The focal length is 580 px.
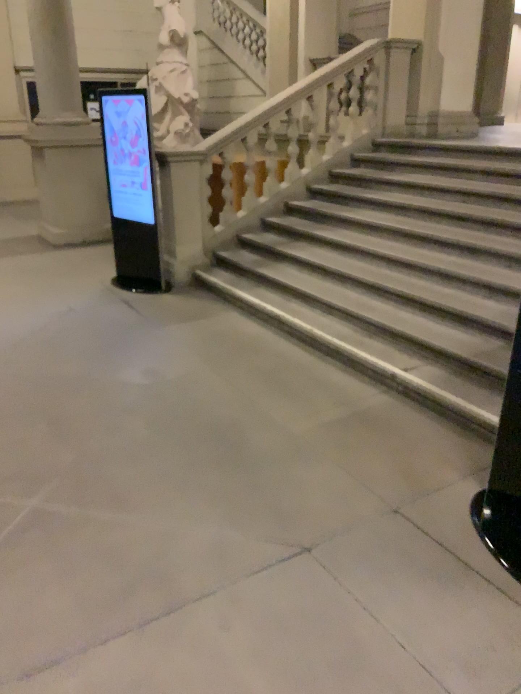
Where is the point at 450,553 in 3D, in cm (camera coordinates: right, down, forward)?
(76, 85, 232)

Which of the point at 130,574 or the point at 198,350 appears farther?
the point at 198,350

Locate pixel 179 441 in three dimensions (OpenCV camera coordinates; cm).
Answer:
(-43, 55, 313)

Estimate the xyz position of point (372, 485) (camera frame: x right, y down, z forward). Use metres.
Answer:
(0.53, 0.69, 2.76)

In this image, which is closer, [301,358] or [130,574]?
[130,574]

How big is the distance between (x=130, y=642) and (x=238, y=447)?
1.26 m

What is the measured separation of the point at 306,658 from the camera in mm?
1880

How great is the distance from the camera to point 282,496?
2.69 m

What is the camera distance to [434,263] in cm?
429

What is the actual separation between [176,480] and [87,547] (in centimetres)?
56

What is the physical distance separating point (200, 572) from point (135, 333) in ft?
8.81

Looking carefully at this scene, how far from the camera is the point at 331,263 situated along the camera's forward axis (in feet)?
16.2

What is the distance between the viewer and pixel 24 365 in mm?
4062

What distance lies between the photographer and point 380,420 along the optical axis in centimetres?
334

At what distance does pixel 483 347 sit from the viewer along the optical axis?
11.7ft

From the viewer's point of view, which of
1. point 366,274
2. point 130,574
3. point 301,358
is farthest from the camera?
point 366,274

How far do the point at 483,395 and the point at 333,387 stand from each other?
906 mm

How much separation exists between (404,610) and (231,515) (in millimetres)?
836

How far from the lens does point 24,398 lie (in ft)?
11.8

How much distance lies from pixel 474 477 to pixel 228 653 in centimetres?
150

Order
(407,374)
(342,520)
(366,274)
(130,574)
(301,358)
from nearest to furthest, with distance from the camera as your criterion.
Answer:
(130,574) → (342,520) → (407,374) → (301,358) → (366,274)

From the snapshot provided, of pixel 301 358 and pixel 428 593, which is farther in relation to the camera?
pixel 301 358

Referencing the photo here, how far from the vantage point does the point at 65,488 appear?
2.74 metres
